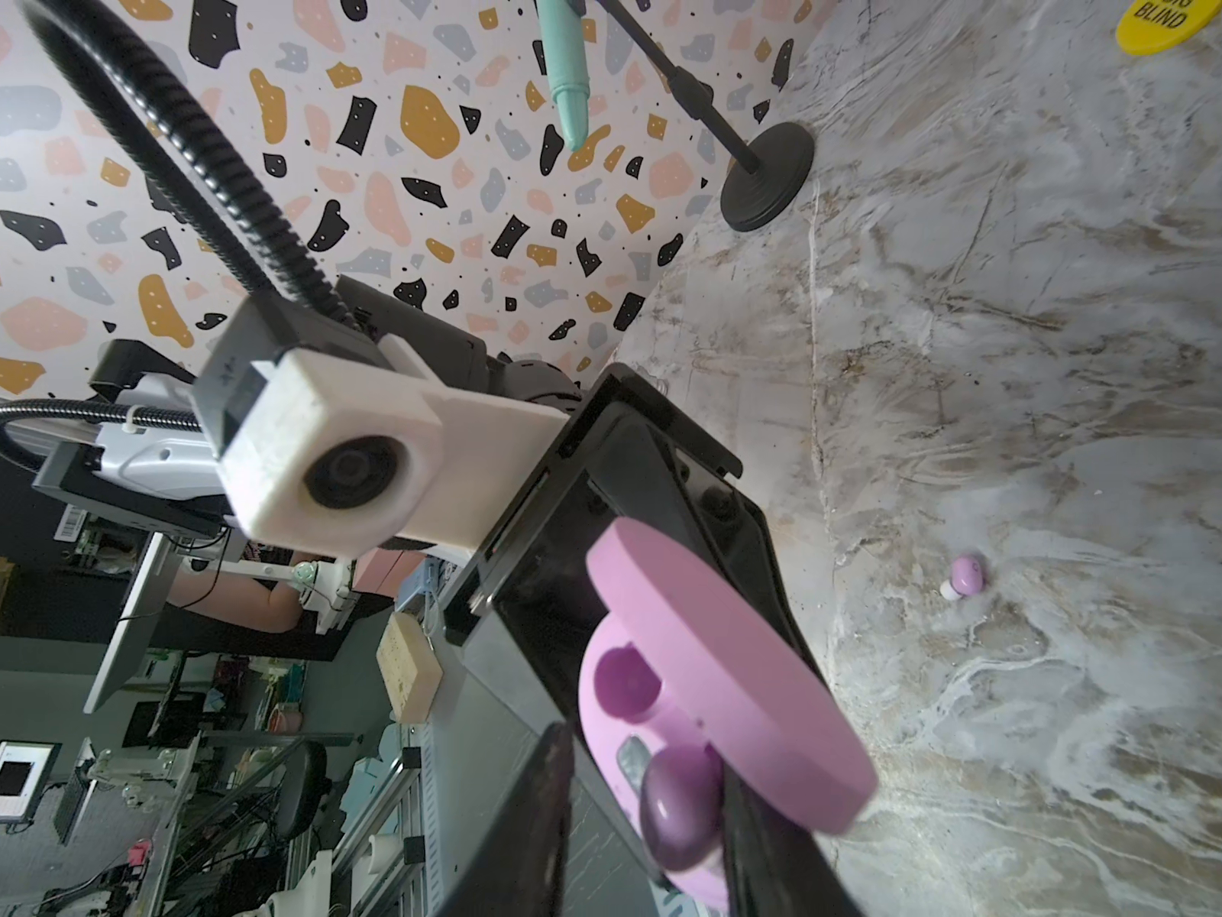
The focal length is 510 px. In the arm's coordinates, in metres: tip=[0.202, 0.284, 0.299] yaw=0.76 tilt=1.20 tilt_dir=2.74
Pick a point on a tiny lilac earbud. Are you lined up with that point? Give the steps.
Tiny lilac earbud: pixel (680, 811)
Going straight down, the gripper lands at: (676, 748)
Offset right in the picture ≈ 0.001 m
Offset up in the picture ≈ -0.009 m
Picture right, in the arm's axes = (cos(yaw), sin(yaw)) = (cos(0.76), sin(0.76)) = (0.725, 0.689)
Picture up, in the arm's axes = (-sin(yaw), cos(yaw)) = (-0.689, 0.725)
Move = offset right × picture right + offset up × picture up = 0.001 × (0.725, 0.689) + (-0.009) × (-0.689, 0.725) = (0.007, -0.006) m
Goal = tip + move = (0.202, 0.284) + (0.007, -0.006) = (0.209, 0.278) m
Distance to move = √(0.007² + (-0.006)²) = 0.009 m
Lined up (within 0.02 m)? 0.009 < 0.02, so yes
